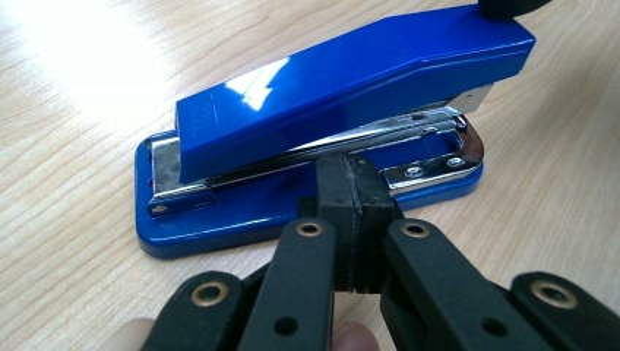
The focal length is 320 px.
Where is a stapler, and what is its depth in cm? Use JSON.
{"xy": [370, 95], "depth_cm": 8.8}
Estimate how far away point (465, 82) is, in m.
0.092
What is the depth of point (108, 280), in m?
0.102
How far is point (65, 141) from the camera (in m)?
0.132
